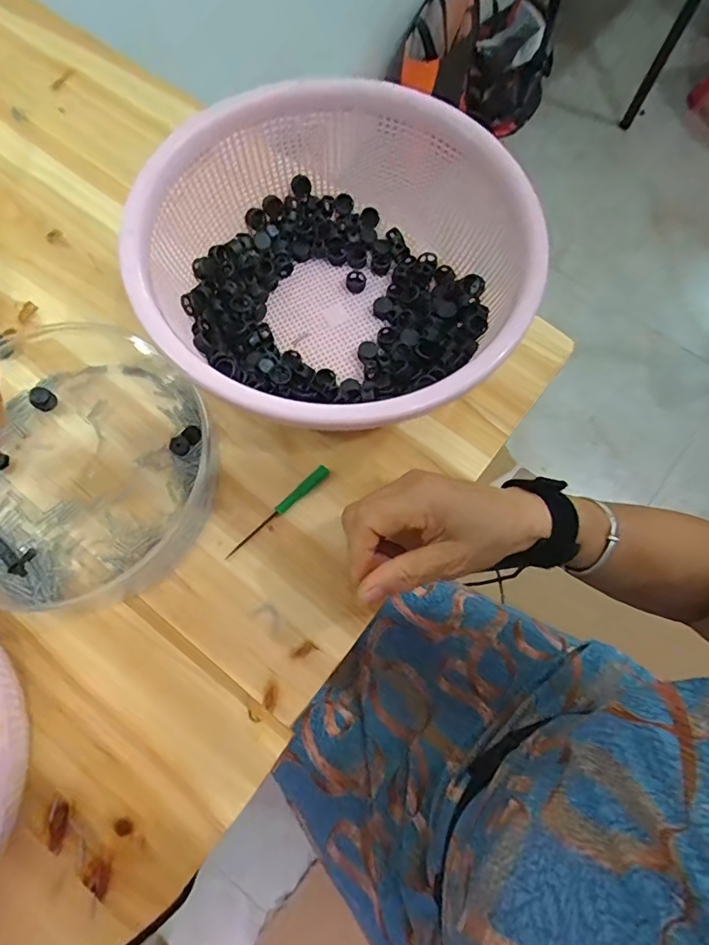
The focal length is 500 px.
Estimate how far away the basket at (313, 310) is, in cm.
37.8
